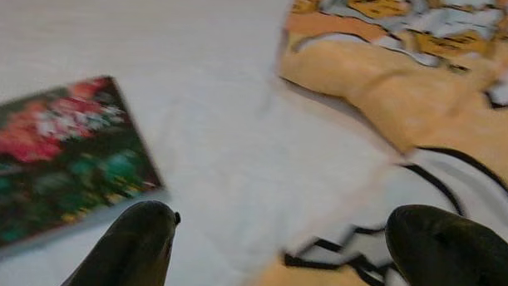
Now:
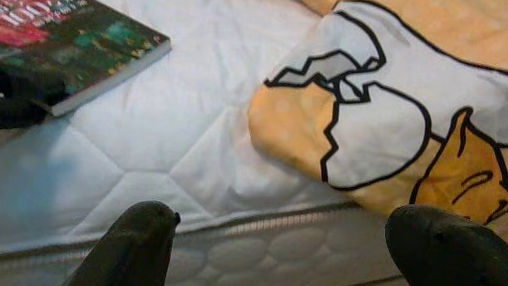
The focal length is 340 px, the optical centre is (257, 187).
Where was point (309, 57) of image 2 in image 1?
[355, 228]
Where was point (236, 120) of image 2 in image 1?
out of view
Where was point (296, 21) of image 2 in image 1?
[359, 156]
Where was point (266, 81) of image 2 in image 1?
[286, 255]
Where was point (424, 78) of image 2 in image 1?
out of view
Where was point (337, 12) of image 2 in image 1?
[409, 166]
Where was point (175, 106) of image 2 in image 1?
hidden
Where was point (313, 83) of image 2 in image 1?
[350, 269]
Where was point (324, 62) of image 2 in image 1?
[374, 239]
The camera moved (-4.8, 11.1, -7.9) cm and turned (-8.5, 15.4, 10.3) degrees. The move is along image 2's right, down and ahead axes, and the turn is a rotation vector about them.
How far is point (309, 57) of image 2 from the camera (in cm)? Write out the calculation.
In image 1: (355, 228)
Lens distortion: small
Without the rotation = (355, 228) rotated by (8.5, -15.4, -10.3) degrees = (262, 167)
Parallax in y = 167 − 57 = 110 px
Pixels from centre = 167 − 187 = -20 px
Depth = (focal length × move down − pixels from centre × move ahead) ÷ parallax = (340 × 11.1 − (-20) × (-7.9)) ÷ 110 = (3774 − 158) ÷ 110 = 3616 ÷ 110 = 32.9 cm
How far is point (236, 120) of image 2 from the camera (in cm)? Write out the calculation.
In image 1: out of view, so can't triangulate
Depth ≈ 31.9 cm
